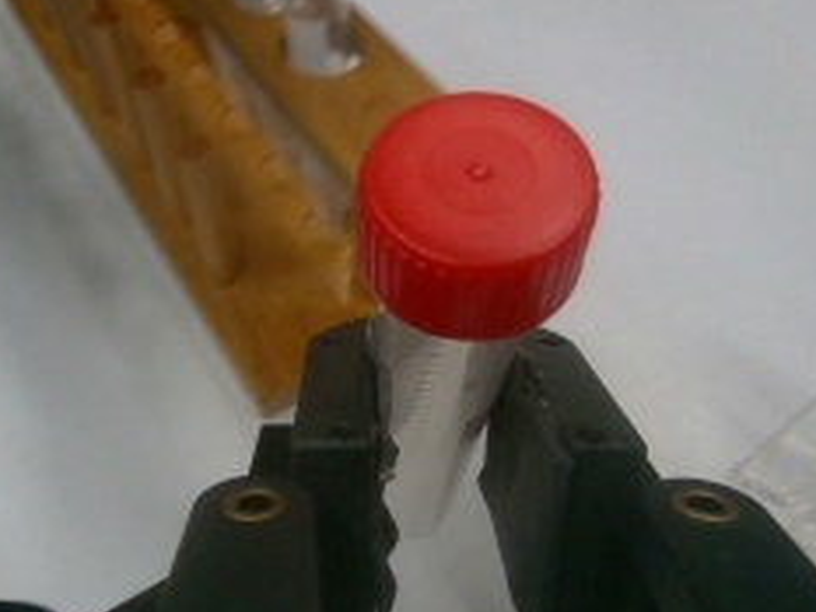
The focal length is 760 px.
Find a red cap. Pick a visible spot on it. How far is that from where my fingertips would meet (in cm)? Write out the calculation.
Where the fingertips would meet: at (419, 389), depth ≈ 11.2 cm
Red cap: at (478, 187), depth ≈ 5.1 cm
Forward = object depth - fingertip depth = 5.1 - 11.2 = -6.1 cm
Right of the fingertips ≈ -0.1 cm
Down from the fingertips ≈ -1.7 cm
Total distance = √(forward² + right² + down²) = √((-6.1)² + (-0.1)² + (-1.7)²) = 6.3 cm
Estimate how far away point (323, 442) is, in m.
0.075
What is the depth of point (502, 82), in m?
0.320
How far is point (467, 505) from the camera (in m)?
0.220
